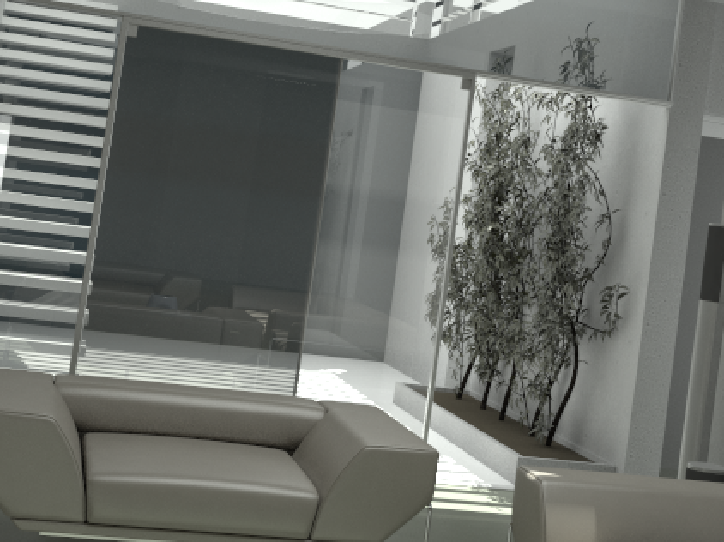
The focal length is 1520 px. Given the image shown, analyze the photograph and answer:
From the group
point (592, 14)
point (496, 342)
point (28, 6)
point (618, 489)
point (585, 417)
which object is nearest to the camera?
point (618, 489)

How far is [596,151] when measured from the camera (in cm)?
824

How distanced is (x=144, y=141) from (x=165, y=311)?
0.83 meters

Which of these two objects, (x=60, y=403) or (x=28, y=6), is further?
(x=28, y=6)

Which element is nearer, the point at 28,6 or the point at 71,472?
the point at 71,472

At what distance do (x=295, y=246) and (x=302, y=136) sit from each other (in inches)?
21.5

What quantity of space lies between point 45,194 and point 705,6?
357 cm

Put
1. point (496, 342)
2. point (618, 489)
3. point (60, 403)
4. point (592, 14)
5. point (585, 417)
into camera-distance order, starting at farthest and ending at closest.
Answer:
point (496, 342)
point (585, 417)
point (592, 14)
point (60, 403)
point (618, 489)

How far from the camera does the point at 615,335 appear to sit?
329 inches

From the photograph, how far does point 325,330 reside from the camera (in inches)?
303

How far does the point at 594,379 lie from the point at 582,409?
228 millimetres

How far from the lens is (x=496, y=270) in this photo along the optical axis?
9346 millimetres

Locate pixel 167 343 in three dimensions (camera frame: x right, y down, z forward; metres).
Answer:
(-0.94, 0.35, 7.55)

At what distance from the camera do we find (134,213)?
24.5 feet

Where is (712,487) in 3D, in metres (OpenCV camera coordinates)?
(1.13, 0.70, 4.90)

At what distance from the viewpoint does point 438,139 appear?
305 inches

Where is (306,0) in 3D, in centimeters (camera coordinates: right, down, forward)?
(-28, -136, 761)

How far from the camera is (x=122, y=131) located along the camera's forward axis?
744 cm

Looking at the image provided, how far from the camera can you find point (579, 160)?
28.0 feet

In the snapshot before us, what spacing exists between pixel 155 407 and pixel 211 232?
6.87 feet

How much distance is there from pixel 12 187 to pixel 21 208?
106mm

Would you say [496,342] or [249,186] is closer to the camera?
[249,186]

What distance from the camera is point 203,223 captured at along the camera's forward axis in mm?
7543
